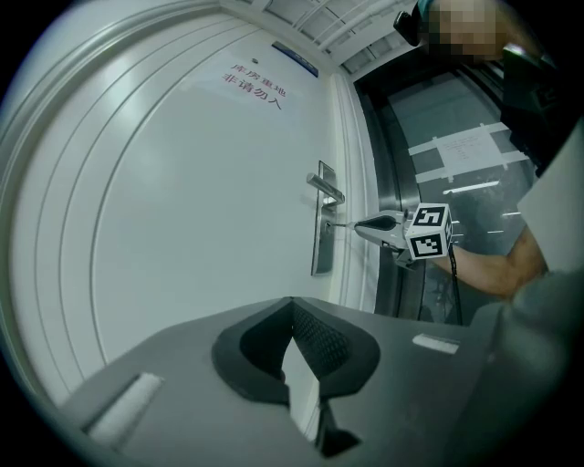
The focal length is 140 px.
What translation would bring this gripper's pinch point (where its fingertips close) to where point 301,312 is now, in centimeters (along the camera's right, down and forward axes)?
(-0.2, 0.5, -2.1)

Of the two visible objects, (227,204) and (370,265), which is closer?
(227,204)

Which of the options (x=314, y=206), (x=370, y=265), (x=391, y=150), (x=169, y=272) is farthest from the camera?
(x=391, y=150)

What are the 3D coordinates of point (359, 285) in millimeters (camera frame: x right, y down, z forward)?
(204, 169, 381)

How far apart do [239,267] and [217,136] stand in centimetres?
26.3

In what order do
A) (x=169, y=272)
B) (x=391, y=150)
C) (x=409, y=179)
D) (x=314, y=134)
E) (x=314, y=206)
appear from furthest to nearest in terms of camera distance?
(x=391, y=150)
(x=409, y=179)
(x=314, y=134)
(x=314, y=206)
(x=169, y=272)

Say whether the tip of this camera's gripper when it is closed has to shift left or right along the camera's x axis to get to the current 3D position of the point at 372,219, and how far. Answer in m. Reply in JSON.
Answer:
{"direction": "right", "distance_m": 0.180}

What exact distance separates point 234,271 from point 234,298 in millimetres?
51

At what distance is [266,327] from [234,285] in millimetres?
182

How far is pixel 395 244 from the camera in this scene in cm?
23.2

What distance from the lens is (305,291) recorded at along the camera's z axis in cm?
31.6

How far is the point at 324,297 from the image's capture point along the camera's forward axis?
0.351 m

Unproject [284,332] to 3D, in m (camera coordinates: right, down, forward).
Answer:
(-0.007, 0.077, 0.089)

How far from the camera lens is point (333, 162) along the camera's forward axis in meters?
0.434

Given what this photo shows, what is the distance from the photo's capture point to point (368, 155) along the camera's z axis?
567mm

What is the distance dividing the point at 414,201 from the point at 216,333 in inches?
31.15

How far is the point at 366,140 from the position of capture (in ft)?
1.955

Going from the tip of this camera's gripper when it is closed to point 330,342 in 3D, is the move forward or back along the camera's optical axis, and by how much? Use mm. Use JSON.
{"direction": "back", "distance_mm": 47}

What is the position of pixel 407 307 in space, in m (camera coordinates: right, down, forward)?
(0.496, 0.339, 0.448)

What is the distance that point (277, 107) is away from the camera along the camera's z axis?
317mm

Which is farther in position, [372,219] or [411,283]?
[411,283]

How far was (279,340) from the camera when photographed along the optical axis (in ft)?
0.276

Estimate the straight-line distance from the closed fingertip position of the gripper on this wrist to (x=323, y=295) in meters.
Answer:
0.280

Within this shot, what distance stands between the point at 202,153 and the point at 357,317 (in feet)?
1.031

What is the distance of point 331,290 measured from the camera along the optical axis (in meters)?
0.365

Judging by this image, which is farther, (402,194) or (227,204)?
(402,194)

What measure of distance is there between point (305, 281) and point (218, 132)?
38.1 cm
